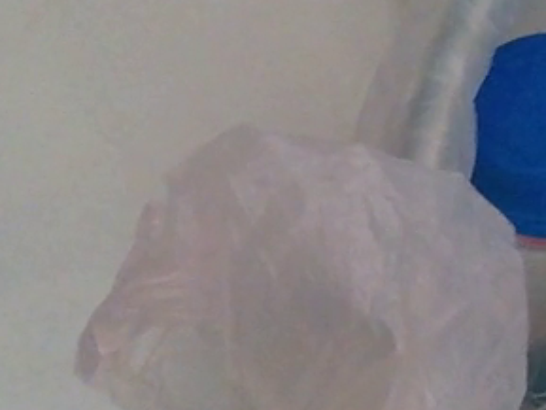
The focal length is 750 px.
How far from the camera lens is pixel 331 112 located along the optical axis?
0.409 m

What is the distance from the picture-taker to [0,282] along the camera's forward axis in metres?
0.366

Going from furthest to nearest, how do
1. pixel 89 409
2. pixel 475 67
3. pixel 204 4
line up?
pixel 204 4 → pixel 89 409 → pixel 475 67

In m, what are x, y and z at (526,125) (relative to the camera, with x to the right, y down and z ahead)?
(0.043, -0.013, 0.124)

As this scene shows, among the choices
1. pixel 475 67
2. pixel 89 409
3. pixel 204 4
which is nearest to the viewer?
pixel 475 67

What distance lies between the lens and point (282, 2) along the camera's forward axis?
423mm

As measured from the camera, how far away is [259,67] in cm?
41.2

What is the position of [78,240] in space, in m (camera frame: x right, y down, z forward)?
(-0.097, 0.018, 0.375)

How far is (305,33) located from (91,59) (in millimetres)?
116

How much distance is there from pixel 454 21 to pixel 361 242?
0.190 ft

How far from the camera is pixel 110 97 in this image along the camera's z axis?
1.304 feet

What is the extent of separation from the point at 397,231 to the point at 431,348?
15 millimetres

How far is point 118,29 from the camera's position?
16.06 inches

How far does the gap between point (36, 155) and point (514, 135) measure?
30.6 cm

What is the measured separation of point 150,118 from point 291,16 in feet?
0.324

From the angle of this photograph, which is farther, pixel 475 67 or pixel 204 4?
pixel 204 4

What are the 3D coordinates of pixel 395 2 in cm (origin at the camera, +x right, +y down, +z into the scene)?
(7.1, -11.5, 43.2)

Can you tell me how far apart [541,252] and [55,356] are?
11.03 inches

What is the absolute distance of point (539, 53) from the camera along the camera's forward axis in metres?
0.130

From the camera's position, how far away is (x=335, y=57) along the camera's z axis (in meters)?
0.418

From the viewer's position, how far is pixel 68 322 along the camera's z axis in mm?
364

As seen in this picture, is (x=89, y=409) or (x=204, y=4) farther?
(x=204, y=4)
